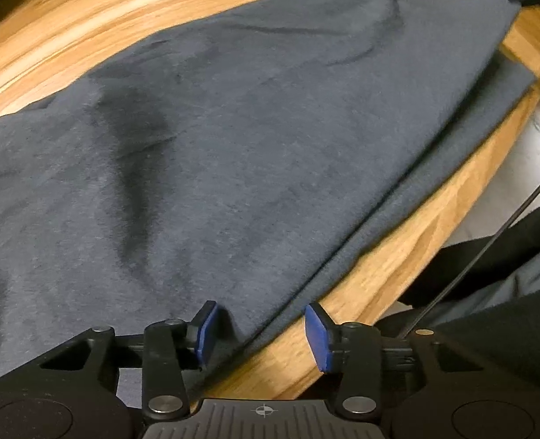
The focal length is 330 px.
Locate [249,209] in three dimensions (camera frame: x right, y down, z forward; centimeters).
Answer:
(-1.1, -0.5, 16.9)

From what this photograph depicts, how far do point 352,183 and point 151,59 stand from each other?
16.2 cm

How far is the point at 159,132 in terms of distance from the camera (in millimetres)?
181

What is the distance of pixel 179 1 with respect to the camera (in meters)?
0.246

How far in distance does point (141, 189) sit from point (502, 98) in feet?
1.031

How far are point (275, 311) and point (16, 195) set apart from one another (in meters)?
0.169

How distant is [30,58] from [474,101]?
15.49 inches

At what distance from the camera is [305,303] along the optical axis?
0.159 m

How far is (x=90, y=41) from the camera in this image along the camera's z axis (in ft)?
0.715

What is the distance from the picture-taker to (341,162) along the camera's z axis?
0.618 feet

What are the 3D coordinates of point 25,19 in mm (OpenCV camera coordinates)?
(-259, -213, 223)

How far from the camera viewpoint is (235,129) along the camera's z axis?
0.625 ft

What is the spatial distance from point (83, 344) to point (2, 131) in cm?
19.1

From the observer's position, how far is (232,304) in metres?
0.153

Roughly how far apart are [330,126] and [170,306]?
14.1 cm

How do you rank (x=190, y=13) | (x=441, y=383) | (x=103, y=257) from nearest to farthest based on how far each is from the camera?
1. (x=441, y=383)
2. (x=103, y=257)
3. (x=190, y=13)

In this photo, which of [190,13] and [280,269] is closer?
[280,269]

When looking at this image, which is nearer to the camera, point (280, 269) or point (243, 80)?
point (280, 269)

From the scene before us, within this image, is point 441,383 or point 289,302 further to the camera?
point 289,302

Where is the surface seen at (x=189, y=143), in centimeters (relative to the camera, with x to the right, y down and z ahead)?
(-4.7, -4.4, 18.3)

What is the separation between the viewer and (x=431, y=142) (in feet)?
0.668

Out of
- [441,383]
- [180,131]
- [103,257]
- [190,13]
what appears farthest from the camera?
[190,13]

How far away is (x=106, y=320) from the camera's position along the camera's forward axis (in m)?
0.139
